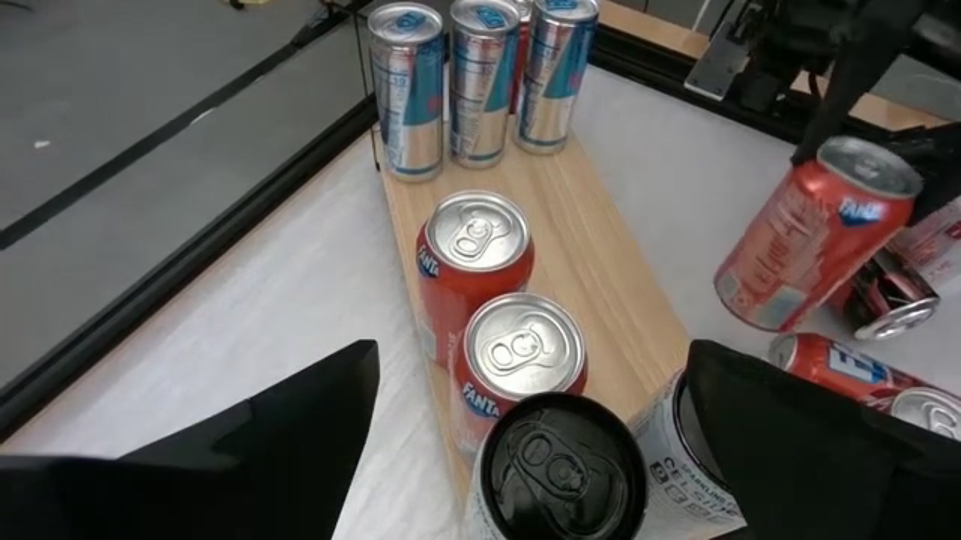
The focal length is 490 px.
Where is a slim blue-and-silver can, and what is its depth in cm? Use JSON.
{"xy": [406, 24], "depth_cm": 33.6}
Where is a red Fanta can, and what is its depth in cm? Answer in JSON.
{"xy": [835, 210], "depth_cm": 26.2}
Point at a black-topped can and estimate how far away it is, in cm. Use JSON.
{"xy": [559, 486], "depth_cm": 15.3}
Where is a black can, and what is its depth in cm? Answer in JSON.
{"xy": [886, 300], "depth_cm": 39.0}
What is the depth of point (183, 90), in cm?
191.8
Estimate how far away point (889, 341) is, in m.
0.431
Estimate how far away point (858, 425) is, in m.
0.066
